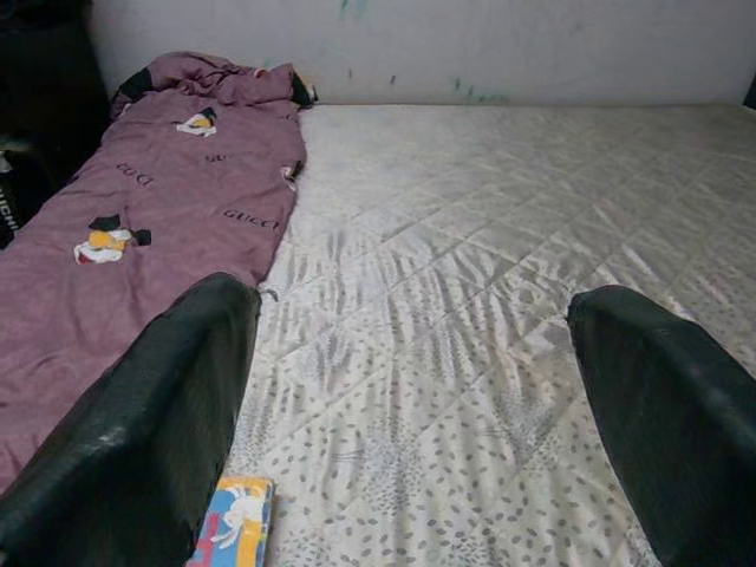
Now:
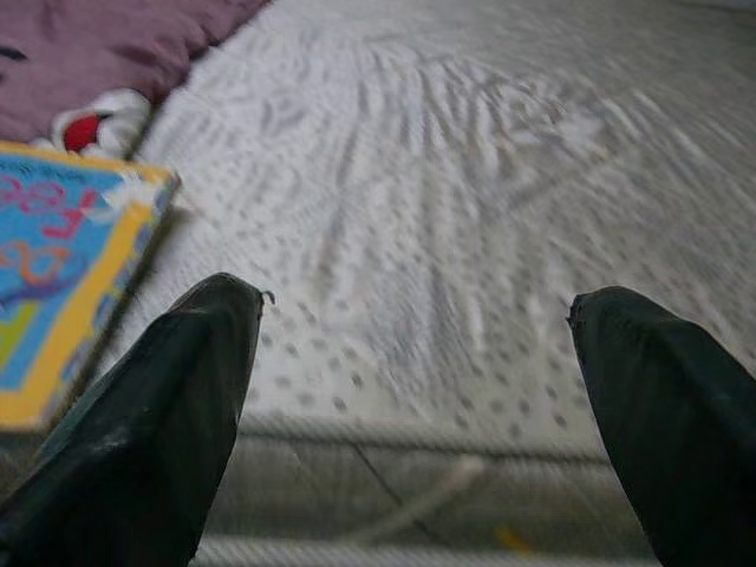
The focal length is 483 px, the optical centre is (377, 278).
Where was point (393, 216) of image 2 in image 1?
[444, 471]
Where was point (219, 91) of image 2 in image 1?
[276, 341]
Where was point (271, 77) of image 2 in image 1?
[315, 310]
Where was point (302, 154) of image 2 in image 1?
[358, 406]
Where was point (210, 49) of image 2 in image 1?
[260, 286]
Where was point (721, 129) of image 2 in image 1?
[707, 282]
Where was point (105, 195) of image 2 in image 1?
[225, 518]
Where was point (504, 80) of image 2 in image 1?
[510, 263]
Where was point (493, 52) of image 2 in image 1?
[494, 225]
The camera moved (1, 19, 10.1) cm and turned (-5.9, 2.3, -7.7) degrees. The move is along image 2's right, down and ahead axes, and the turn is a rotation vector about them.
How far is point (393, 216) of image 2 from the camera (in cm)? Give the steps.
Same point in image 1: (444, 471)
Lens distortion: small
Corrected for the turn = (444, 471) rotated by (5.9, -2.3, 7.7) degrees = (400, 421)
Disparity in y = 421 - 216 = 205 px
Pixels from centre = 421 - 278 = 143 px
Depth = (focal length × move down - pixels from centre × move ahead) / disparity = (483 × 19 - 143 × 10.1) / 205 = (9177 - 1444.3) / 205 = 7732.7 / 205 = 37.7 cm
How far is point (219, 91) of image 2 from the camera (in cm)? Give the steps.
Same point in image 1: (276, 341)
Lens distortion: small
Corrected for the turn = (276, 341) rotated by (5.9, -2.3, 7.7) degrees = (252, 276)
Disparity in y = 276 - 91 = 185 px
Pixels from centre = 276 - 278 = -2 px
Depth = (focal length × move down - pixels from centre × move ahead) / disparity = (483 × 19 - (-2) × 10.1) / 185 = (9177 - (-20.2)) / 185 = 9197.2 / 185 = 49.7 cm
